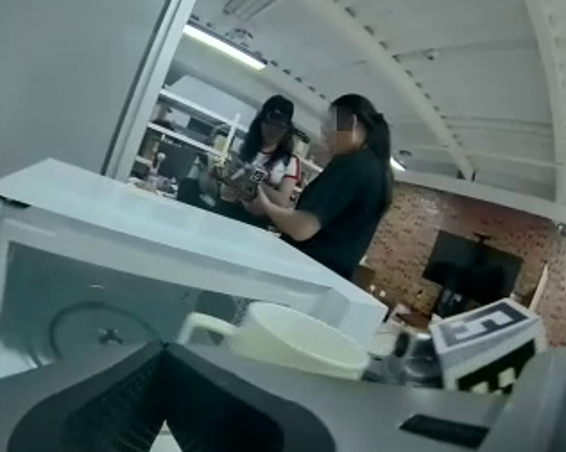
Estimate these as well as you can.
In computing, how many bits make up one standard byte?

Eight

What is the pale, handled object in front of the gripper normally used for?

Drinking hot beverages

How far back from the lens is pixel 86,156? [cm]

42.7 centimeters

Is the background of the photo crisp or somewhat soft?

The background is somewhat soft, with little fine detail visible.

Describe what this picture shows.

A tilted view from a gripper shows a pale mug by an open microwave and a black-and-white patterned block, with two people standing in the room behind.

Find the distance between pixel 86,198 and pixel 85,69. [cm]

37.4 centimeters

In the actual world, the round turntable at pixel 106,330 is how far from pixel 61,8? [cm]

59.4 centimeters

